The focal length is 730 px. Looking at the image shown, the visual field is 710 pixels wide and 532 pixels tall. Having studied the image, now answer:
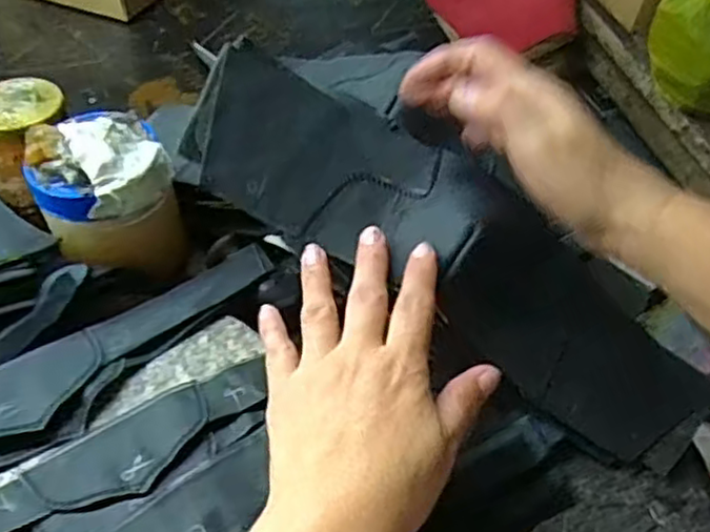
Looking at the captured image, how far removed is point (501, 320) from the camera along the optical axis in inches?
16.28

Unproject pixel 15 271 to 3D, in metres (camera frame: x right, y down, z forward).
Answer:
(-0.189, 0.003, 0.419)

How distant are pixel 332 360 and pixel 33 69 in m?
0.456

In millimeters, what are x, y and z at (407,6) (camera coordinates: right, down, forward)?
(52, -256, 723)

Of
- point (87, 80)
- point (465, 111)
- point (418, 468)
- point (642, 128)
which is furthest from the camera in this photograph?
point (642, 128)

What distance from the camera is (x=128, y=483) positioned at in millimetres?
362

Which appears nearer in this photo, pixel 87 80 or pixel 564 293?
pixel 564 293

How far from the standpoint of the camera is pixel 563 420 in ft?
1.288

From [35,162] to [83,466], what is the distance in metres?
0.168

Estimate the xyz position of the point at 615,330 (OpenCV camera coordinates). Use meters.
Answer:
(0.151, 0.038, 0.419)

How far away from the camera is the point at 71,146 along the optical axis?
1.345ft

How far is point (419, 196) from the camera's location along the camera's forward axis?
41.2 centimetres

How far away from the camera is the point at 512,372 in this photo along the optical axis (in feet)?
1.319

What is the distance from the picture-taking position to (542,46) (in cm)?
126.7

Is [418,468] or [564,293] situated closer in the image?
[418,468]

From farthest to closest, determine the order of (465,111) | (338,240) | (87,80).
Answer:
(87,80) > (338,240) > (465,111)

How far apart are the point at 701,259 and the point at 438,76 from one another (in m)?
0.156

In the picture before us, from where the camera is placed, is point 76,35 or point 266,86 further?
point 76,35

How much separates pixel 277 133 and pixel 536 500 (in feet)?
0.782

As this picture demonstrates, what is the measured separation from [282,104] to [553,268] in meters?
0.182

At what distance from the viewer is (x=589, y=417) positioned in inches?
15.48

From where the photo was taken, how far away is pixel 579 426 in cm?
39.1

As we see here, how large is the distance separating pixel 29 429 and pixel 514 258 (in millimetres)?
273
